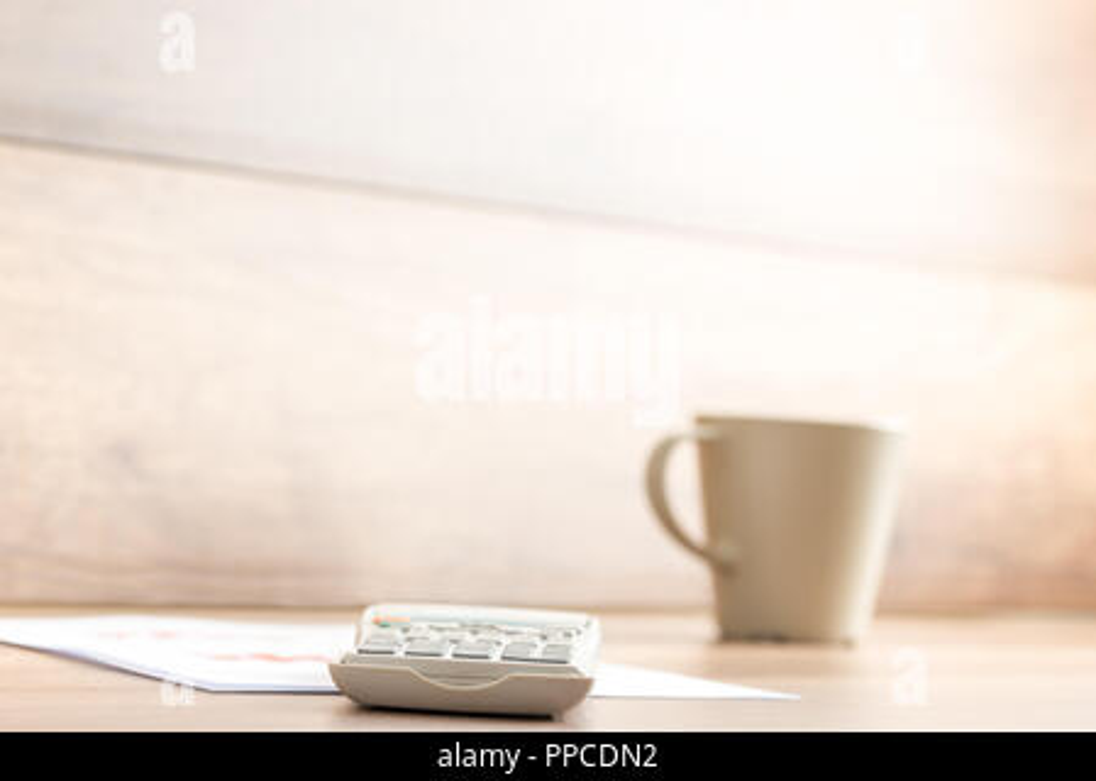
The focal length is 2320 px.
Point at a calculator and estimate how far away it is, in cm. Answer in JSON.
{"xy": [469, 660], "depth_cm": 79.2}
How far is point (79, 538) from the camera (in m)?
1.150
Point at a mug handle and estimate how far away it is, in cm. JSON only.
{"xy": [662, 503], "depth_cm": 114.3}
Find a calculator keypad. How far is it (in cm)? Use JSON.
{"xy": [469, 643], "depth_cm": 80.3}
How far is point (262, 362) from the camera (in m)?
1.212
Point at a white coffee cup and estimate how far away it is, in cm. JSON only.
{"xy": [789, 521], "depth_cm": 112.5}
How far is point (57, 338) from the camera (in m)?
1.146
